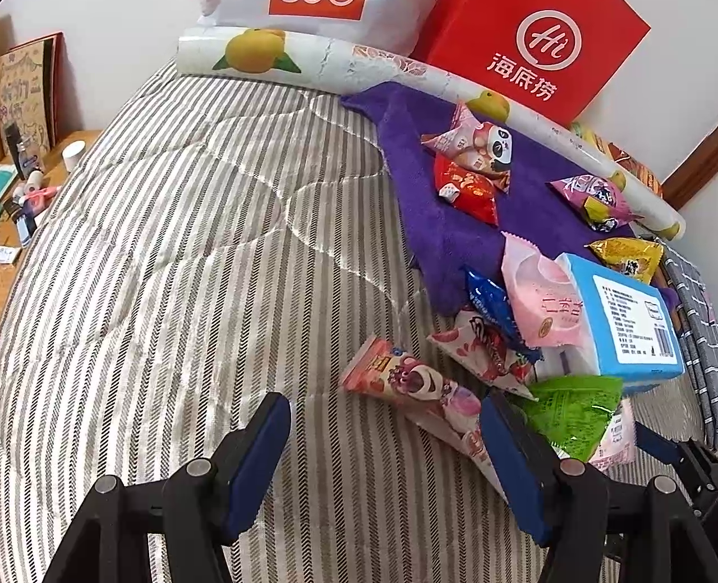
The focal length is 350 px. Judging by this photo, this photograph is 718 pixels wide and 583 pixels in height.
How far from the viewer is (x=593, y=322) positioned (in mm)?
171

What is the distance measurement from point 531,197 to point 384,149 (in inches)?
7.63

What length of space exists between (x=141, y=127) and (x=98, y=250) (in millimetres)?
128

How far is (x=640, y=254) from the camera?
10.83 inches

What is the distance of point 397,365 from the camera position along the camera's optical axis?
0.554 feet

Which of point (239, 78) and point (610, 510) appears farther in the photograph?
point (239, 78)

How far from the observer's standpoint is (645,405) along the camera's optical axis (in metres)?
0.237

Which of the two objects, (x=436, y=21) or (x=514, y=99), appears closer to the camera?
(x=436, y=21)

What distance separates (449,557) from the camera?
132 mm

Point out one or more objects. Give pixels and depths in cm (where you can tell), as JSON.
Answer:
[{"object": "purple towel", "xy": [447, 212]}, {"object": "red paper bag", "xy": [532, 27]}, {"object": "pink bear snack packet", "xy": [413, 385], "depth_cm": 15.7}, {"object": "grey checked cloth", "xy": [699, 335]}, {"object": "rolled fruit-print mat", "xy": [334, 60], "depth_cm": 27.4}]

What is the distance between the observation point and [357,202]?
0.794ft

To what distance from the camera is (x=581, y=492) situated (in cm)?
5.6

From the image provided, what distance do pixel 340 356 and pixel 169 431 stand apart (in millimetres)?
96

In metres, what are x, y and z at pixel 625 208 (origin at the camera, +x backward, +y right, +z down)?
(-0.315, 0.317, -0.106)

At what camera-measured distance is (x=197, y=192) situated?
205 millimetres

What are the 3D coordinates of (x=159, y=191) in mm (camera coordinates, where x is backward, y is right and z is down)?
(-195, -133, -68)

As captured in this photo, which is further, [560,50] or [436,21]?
[436,21]

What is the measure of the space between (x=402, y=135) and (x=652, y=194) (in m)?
0.504
